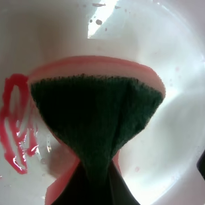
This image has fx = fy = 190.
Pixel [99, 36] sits 93 mm from the camera.
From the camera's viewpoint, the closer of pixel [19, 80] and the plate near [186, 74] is pixel [19, 80].
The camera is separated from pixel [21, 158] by 108 mm.
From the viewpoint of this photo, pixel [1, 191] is 114 mm away.
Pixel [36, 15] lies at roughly 83 mm from the camera.
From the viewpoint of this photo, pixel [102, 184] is 72 mm away.
